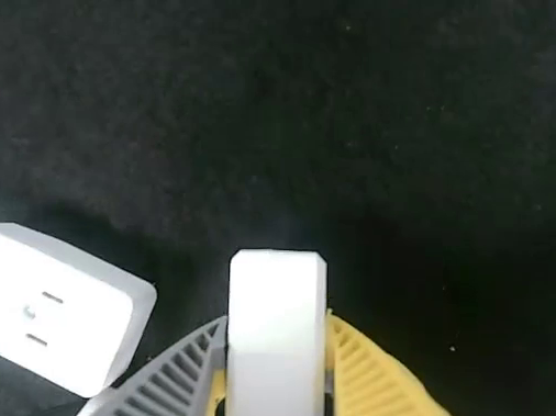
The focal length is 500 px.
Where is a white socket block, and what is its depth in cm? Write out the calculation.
Pixel: (278, 285)
Edge pixels: (228, 380), (323, 382)
Size in pixels = √((323 - 228)² + (382 - 380)²) = 95 px
Actual size ≈ 2.1 cm
Distance from the camera = focal length · actual size / size in pixels = 500 · 2.1 / 95 = 11.1 cm
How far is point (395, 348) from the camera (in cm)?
13.5
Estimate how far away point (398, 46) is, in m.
0.126
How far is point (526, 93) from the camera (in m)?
0.123
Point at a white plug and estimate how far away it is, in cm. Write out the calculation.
Pixel: (63, 313)
Edge pixels: (5, 356), (63, 242)
Size in pixels = √((63 - 5)² + (356 - 242)²) = 128 px
Actual size ≈ 3.3 cm
Distance from the camera = focal length · actual size / size in pixels = 500 · 3.3 / 128 = 12.9 cm
